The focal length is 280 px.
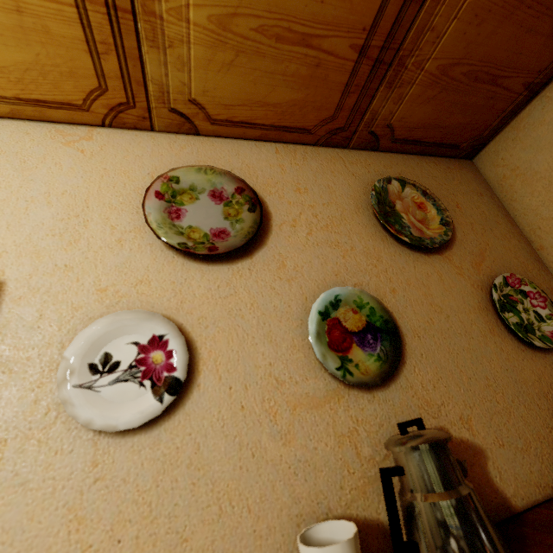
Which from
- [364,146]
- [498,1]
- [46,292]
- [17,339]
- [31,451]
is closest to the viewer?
[31,451]

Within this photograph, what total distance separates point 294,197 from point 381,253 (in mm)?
393

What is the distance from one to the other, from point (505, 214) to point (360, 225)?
33.4 inches

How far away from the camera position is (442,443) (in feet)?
1.81

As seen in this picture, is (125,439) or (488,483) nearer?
(125,439)

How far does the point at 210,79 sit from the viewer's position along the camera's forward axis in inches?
36.7

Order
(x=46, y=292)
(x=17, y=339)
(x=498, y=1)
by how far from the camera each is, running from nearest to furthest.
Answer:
(x=17, y=339) < (x=46, y=292) < (x=498, y=1)

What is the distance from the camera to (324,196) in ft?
3.64

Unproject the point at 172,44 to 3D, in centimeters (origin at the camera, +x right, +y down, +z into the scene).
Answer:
(-31, -69, 83)

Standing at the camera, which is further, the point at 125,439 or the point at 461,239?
the point at 461,239

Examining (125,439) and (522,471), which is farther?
(522,471)

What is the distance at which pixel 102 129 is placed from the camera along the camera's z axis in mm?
996

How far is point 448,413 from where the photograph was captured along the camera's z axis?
2.63 ft

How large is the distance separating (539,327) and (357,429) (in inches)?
34.0

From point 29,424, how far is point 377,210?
118cm

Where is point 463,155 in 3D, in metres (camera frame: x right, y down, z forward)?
(1.01, -0.66, 1.49)

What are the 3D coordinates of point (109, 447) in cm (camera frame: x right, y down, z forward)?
(-35, 36, 58)

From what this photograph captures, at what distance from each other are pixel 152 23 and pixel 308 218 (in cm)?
73

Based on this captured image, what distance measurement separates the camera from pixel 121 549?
1.70ft

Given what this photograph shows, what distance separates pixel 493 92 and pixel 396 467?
1498mm

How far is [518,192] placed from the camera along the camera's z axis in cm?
133

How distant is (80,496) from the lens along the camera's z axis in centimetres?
54

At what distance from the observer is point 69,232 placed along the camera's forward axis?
30.9 inches
